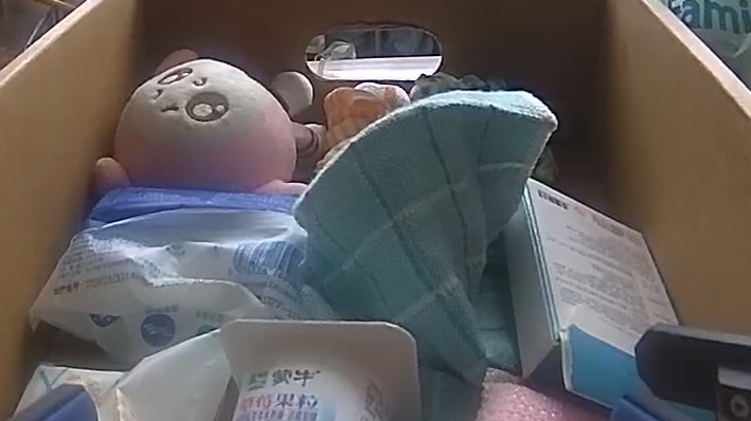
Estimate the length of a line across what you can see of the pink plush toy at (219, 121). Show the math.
Actual size ≈ 8.4 cm
Opposite edges: (118, 122), (292, 121)
Size in the image = √((292 - 118)² + (122 - 121)²) = 174 px
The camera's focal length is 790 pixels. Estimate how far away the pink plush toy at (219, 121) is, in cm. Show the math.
Depth = focal length · actual size / size in the image = 790 · 8.4 / 174 = 38.1 cm
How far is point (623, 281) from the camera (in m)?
0.291
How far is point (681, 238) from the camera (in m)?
0.295
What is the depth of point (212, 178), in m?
0.349
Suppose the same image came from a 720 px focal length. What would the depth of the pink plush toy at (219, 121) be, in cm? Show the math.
Depth = focal length · actual size / size in the image = 720 · 8.4 / 174 = 34.8 cm
